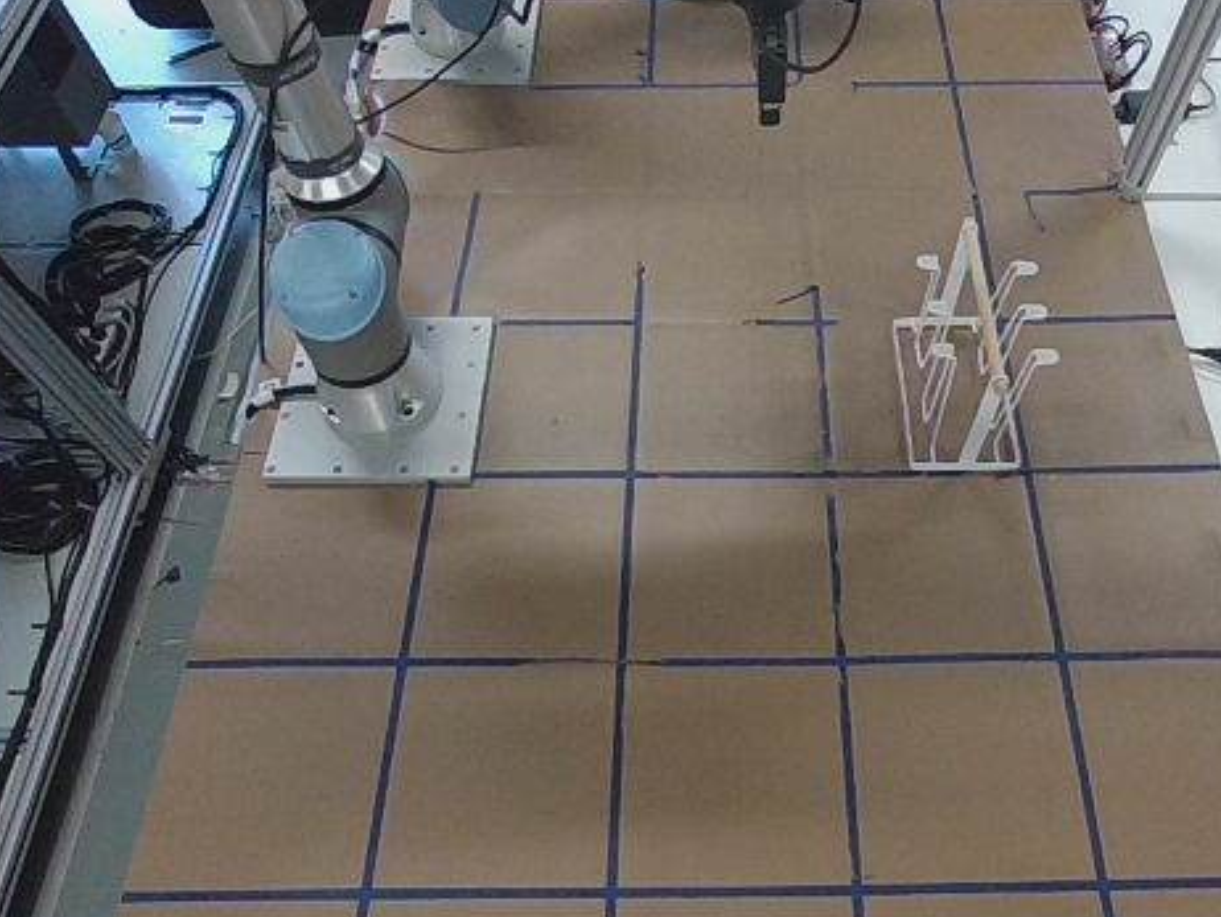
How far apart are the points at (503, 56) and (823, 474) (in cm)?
91.2
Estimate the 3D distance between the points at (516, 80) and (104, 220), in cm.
137.5
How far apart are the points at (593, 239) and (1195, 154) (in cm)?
97.7
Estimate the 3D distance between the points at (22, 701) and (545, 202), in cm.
129.4
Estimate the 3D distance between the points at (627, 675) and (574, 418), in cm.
34.9
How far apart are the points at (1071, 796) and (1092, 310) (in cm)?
65.6
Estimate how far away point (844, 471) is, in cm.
117.9
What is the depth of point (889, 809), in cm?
98.0
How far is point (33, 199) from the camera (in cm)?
234.1
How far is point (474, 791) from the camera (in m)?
0.996
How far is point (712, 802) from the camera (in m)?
0.985
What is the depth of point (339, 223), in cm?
104.7
